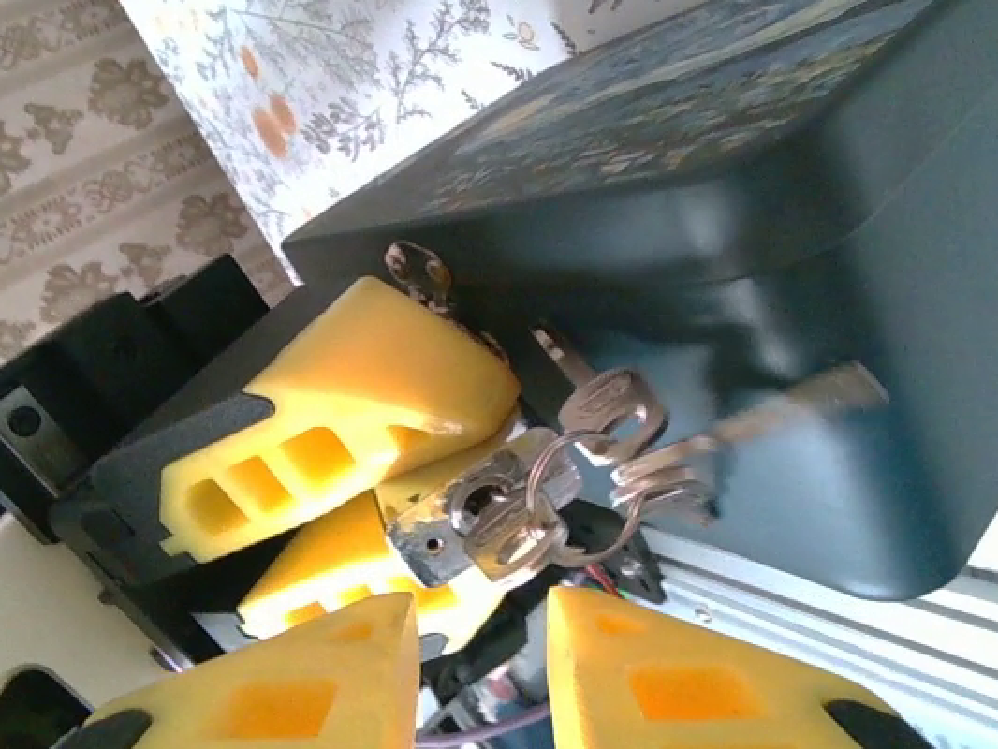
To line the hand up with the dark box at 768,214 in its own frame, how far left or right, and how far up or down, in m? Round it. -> Right: 0.03 m, up: 0.05 m.
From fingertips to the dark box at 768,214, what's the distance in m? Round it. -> Around 0.06 m.
